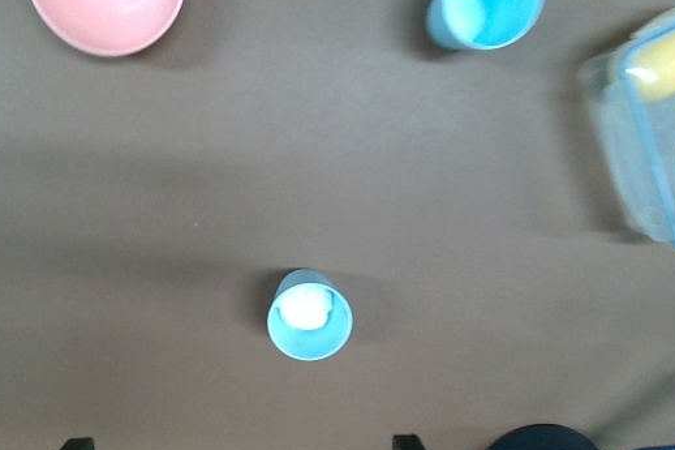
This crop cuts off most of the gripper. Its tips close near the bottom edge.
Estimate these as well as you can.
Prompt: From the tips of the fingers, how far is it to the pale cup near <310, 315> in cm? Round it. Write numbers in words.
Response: Thirty-six centimetres

